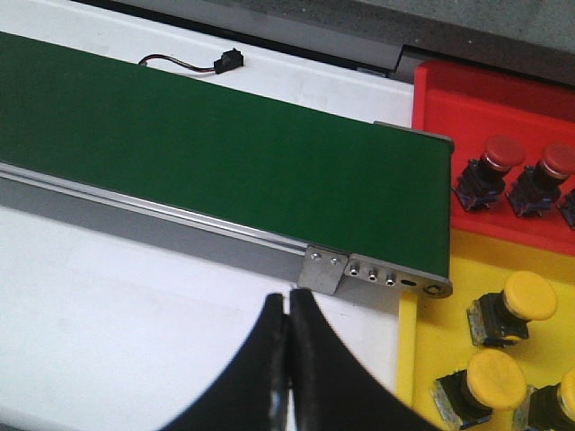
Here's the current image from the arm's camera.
how much to move the arm left or right and up or down so it lines up with the yellow tray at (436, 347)
Answer in centimeters. Number only. Positive means right and down.
=> [13, 17]
What's the lateral misalignment of the yellow button at (496, 379) relative to the jaws in centimeters? Number only. Positive means right.
=> 14
How far to go forward till I'm level with the long green conveyor belt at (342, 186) in centimeters? Number only.
=> 26
